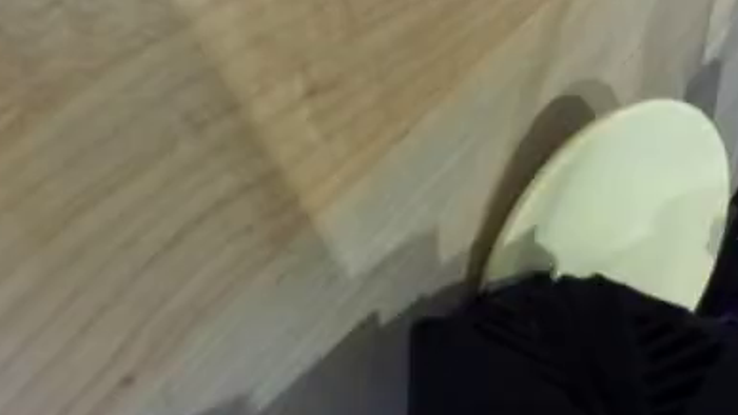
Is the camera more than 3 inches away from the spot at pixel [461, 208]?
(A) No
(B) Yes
B
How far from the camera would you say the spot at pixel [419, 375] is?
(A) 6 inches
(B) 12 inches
A
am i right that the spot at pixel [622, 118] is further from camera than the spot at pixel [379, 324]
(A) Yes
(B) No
A
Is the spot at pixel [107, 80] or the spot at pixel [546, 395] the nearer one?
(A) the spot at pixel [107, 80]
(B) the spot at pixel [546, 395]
A
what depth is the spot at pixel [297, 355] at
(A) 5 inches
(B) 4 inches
A
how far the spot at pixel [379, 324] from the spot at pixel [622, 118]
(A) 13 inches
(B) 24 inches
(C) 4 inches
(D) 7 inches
C
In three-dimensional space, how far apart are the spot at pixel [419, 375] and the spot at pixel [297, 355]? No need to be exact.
1 inch
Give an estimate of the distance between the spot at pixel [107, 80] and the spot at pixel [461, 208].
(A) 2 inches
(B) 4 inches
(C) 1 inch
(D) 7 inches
B
